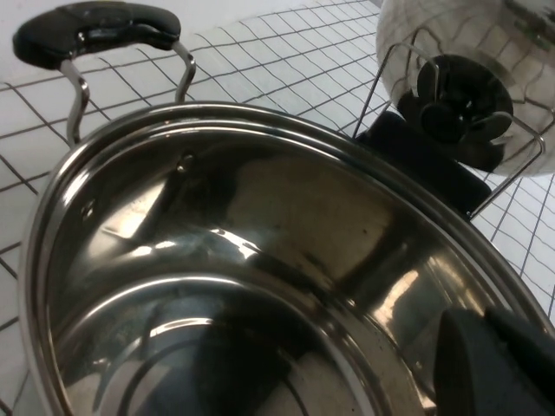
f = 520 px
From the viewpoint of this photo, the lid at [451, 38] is 41.0 cm away.
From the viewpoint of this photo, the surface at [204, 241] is 30.5 cm away.
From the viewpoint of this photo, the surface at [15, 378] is 26.8 cm away.
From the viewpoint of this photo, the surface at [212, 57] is 62.5 cm away.
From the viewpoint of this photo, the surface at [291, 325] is 32.5 cm away.
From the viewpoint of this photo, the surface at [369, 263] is 30.5 cm away.
